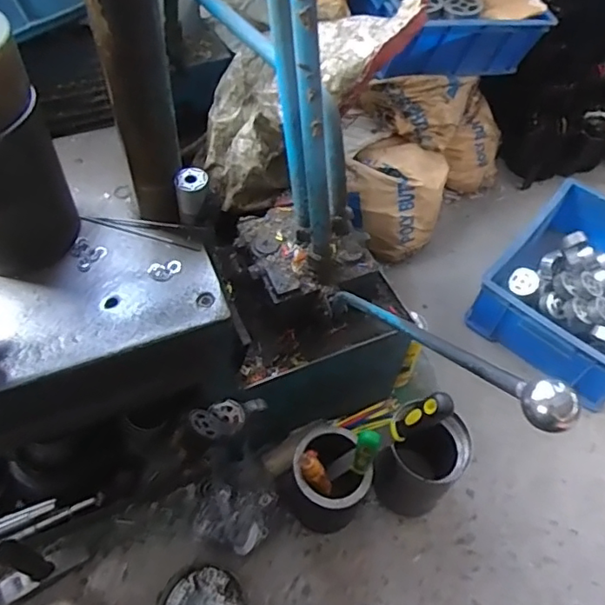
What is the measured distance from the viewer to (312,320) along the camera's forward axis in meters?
0.808

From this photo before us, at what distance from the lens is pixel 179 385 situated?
702 mm

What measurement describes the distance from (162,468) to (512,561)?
54.9 cm

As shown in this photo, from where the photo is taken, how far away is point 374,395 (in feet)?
3.168

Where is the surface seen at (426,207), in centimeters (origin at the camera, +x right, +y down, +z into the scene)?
(26.0, -20.4, 113.0)

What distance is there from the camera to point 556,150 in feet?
4.299

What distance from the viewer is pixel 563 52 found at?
48.73 inches

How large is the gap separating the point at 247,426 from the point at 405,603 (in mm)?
339

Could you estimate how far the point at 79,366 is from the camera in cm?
55.9

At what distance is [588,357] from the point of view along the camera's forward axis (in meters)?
0.963

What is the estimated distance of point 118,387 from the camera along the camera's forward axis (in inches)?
25.16

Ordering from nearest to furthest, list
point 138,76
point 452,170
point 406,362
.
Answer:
point 138,76 → point 406,362 → point 452,170

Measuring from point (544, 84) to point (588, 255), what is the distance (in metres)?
0.489

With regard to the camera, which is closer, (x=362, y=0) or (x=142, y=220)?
(x=142, y=220)

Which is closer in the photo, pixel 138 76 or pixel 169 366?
pixel 138 76

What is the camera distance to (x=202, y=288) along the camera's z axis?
0.614m

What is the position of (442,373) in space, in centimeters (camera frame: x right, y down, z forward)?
(26.1, 12.7, 105.4)

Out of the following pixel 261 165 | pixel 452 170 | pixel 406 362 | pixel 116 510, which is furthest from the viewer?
pixel 452 170

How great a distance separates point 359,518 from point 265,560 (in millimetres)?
158

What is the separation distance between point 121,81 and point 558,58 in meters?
1.148

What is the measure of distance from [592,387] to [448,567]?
0.386 m

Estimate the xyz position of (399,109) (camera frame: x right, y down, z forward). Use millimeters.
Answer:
(202, -404, 1092)

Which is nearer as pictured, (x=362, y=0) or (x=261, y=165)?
(x=261, y=165)
